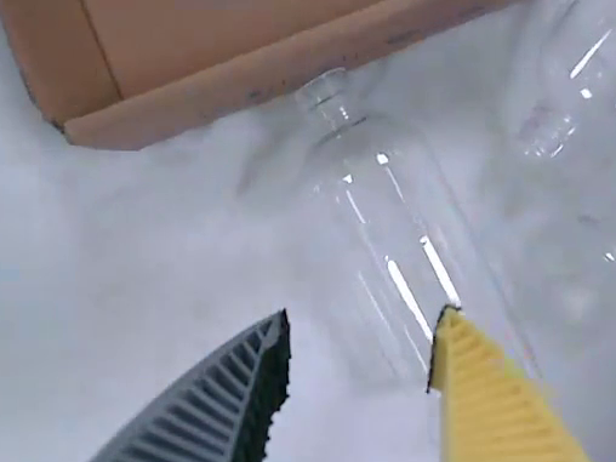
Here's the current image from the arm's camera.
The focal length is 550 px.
1. Is the spot at <138, 329> located more distant from the camera compared to the spot at <376, 16>? (yes/no)
yes
2. What depth would a depth sensor at the camera report for the spot at <312, 121> (millimeters)? Tell me briefly.
187 millimetres from the camera.
3. dist the spot at <376, 16> to the spot at <90, 73> (millimeters)? Tell me briefly.
It comes to 95 millimetres.
4. The spot at <101, 24> or the spot at <74, 66>, which one's closer? Tell me briefly.
The spot at <74, 66> is nearer.
5. Estimate how far from the lens the spot at <90, 73> is. (Unit: millimeters) Tell me briefly.
Roughly 170 millimetres from the viewpoint.
6. How far is the spot at <348, 129> from where the picture was taken (millimeters)? Tell me briefly.
It's 186 millimetres away.
7. For the log: distance between the spot at <348, 129> and the spot at <101, 24> (millimeters)? Tell me briefly.
Best guess: 89 millimetres.
